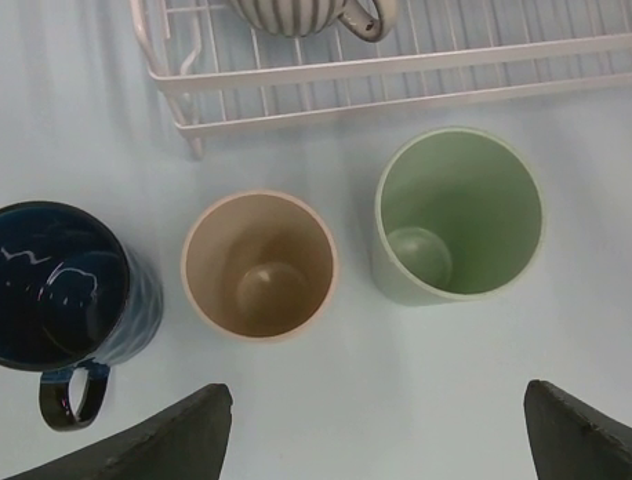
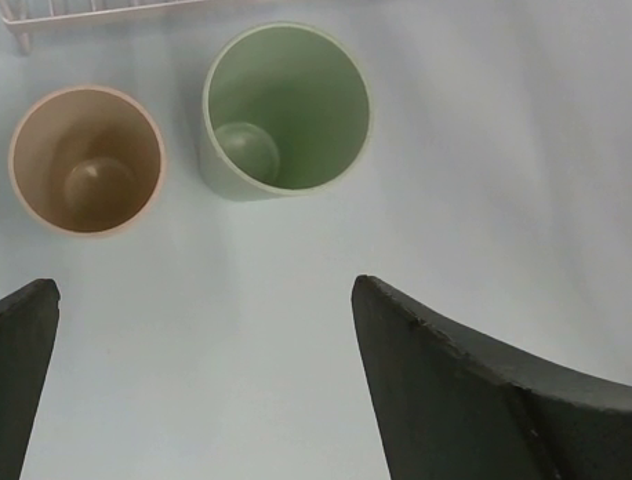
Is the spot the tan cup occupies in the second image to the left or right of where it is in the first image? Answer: Left
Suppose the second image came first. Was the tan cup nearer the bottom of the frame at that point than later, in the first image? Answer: No
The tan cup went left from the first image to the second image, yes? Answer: Yes
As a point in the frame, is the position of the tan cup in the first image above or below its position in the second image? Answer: Below
